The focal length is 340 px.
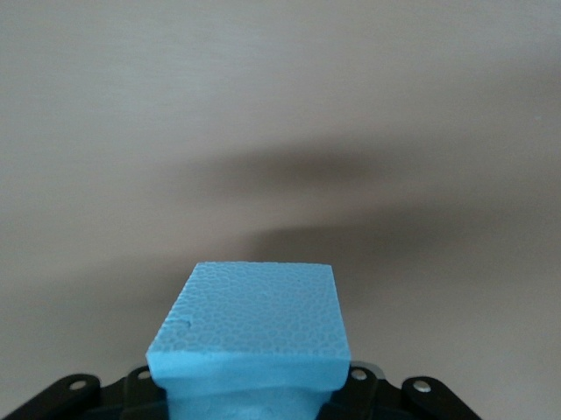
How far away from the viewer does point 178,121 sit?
220 millimetres

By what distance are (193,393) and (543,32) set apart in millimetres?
283

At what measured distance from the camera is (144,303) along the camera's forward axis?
26.2 cm

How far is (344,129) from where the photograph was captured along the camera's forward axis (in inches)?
8.98

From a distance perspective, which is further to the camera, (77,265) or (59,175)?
(77,265)

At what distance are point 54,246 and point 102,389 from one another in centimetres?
17.0

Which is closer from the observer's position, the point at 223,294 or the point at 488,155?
the point at 223,294

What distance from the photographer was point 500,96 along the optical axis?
0.228m

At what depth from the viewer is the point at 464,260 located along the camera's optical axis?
0.266m

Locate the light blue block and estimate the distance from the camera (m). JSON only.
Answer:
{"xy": [254, 328], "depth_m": 0.112}

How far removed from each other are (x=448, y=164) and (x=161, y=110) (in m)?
0.199

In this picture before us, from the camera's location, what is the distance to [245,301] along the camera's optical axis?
12.8 cm

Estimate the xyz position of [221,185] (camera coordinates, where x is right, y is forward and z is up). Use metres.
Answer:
(-0.043, 0.236, 0.020)

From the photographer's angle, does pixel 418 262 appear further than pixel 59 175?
Yes

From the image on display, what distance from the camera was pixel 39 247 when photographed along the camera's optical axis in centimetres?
24.1

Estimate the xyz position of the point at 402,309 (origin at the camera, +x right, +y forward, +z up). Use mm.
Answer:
(98, 277, -78)

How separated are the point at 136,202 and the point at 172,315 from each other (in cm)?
14.1

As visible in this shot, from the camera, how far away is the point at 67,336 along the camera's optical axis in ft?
0.875
